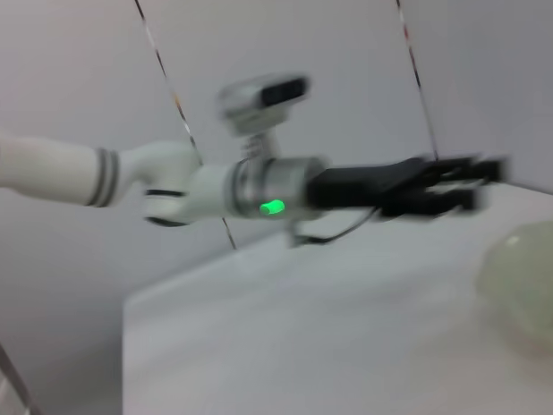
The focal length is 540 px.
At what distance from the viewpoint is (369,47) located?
90.5cm

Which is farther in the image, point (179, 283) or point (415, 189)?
point (179, 283)

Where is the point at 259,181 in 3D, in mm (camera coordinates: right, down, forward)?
(-17, -25, 518)

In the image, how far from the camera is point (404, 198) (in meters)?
0.458

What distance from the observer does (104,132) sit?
2.756ft

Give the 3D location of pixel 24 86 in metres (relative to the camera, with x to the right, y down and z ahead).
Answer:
(-0.364, -0.175, 0.795)

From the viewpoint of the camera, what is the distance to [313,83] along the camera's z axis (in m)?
0.899

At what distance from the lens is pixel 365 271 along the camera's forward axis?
685mm

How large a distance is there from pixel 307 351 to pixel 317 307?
0.084 meters

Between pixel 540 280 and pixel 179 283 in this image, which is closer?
pixel 540 280

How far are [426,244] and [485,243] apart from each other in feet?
0.245

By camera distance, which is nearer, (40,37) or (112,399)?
(40,37)

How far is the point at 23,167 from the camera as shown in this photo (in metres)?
0.502

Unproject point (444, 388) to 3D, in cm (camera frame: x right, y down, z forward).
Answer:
(13.8, 14.9, 44.9)

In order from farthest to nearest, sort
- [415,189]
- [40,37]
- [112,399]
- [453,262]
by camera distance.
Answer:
[112,399] → [40,37] → [453,262] → [415,189]

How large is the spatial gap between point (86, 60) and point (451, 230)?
0.574 m

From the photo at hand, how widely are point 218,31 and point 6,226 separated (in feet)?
1.427

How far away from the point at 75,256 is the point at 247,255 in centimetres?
26.9

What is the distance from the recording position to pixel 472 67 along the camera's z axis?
0.779m

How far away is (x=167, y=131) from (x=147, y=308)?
27.6 centimetres

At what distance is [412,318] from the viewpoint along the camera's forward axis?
0.555 meters

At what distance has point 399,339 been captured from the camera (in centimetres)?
53.0

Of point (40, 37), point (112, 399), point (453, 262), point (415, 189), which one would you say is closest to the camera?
point (415, 189)
